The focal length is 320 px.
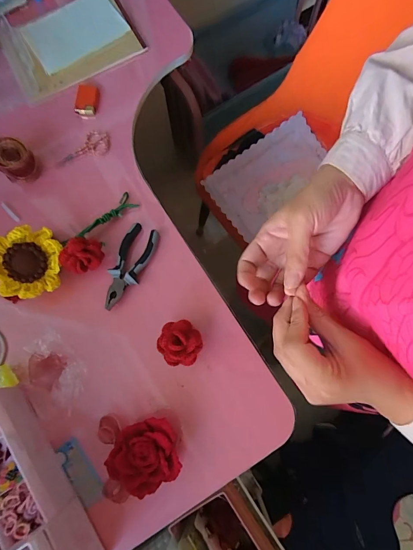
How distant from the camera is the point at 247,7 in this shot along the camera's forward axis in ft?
4.311

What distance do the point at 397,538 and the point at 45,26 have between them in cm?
134.3

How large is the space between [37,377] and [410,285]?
517 mm

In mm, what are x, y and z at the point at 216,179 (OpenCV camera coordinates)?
(28, -269, 920)

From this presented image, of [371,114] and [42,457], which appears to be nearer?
[371,114]

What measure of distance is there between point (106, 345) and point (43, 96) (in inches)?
20.22

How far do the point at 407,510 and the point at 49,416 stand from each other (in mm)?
783

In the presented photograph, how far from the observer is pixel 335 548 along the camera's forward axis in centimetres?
66.1

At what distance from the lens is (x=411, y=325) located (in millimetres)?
206

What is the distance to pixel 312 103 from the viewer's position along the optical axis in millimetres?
893

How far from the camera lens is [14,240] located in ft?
1.636

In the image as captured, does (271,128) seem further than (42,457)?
Yes

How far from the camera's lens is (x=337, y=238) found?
0.302 metres

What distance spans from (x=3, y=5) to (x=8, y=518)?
0.932m

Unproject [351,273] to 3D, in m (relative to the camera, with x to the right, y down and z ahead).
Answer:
(0.122, -0.001, 0.268)

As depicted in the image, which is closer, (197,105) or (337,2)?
(337,2)

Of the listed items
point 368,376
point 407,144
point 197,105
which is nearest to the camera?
point 368,376

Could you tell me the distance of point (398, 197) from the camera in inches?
8.97

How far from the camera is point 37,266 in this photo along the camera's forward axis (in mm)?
506

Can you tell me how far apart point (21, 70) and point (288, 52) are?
127.3cm

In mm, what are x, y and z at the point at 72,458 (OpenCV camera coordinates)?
(-205, 282, 473)

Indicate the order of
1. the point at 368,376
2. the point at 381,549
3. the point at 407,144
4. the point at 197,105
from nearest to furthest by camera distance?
the point at 368,376 → the point at 407,144 → the point at 381,549 → the point at 197,105

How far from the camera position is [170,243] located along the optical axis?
0.568 meters
